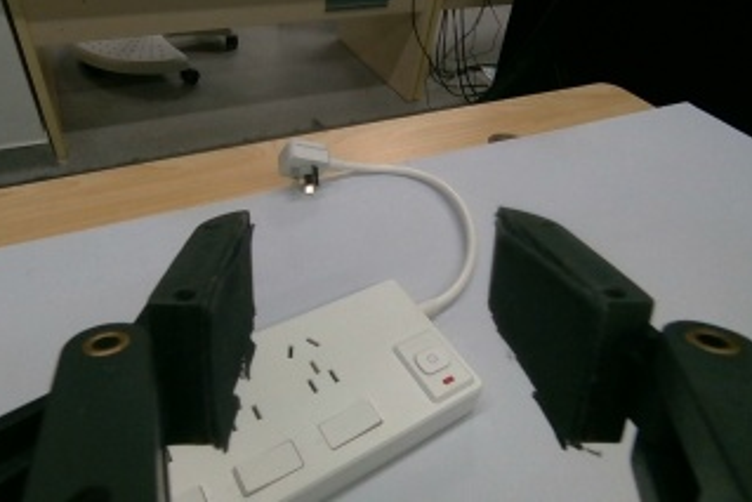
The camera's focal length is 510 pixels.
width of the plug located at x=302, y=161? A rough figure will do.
3 centimetres.

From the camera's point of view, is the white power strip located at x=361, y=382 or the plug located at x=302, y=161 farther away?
The plug.

